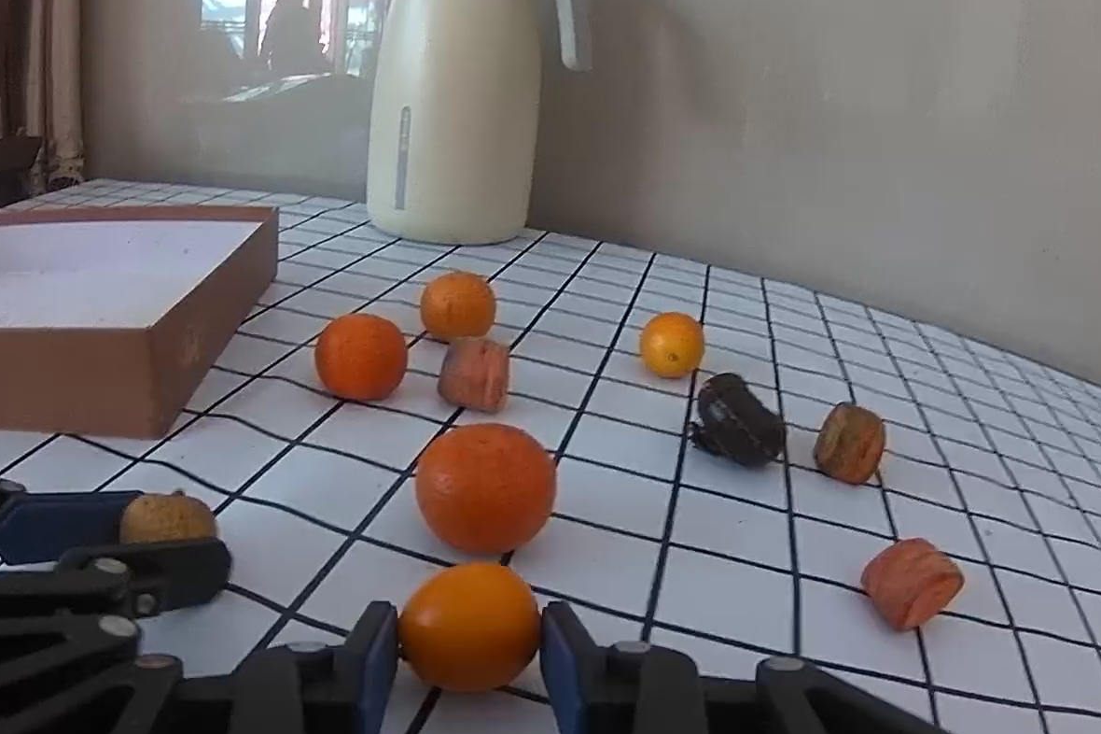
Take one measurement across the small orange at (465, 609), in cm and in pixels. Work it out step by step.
Real span ≈ 2.7 cm
Opposite edges: (455, 565), (484, 691)
Span in the image = √((484 - 455)² + (691 - 565)²) = 129 px
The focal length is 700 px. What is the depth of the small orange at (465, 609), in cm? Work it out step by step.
Distance = focal length × real span / span in the image = 700 × 2.7 / 129 = 14.7 cm
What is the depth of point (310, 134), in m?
0.660
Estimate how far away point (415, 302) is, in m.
0.409
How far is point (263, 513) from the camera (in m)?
0.226
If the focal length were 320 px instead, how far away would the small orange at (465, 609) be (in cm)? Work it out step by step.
Distance = focal length × real span / span in the image = 320 × 2.7 / 129 = 6.7 cm
